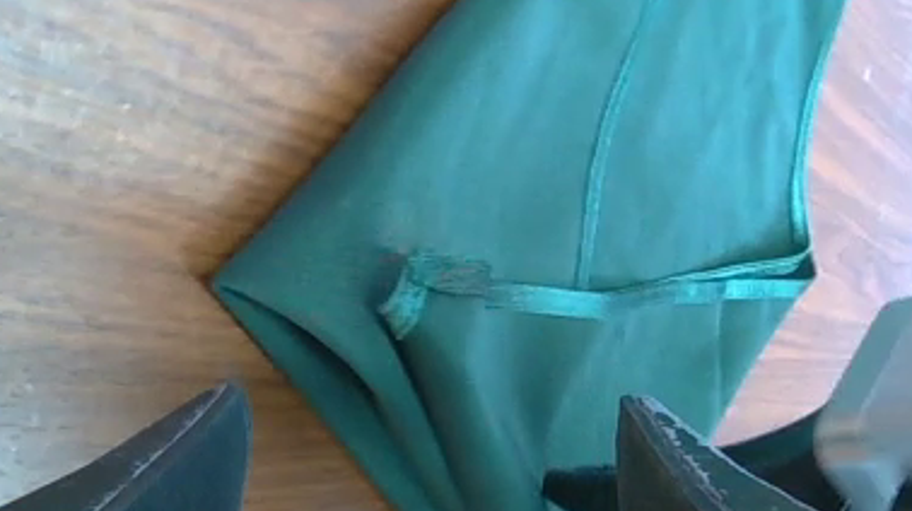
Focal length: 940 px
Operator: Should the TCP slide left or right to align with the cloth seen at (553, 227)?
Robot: Right
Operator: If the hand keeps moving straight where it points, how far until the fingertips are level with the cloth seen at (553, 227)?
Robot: About 126 mm
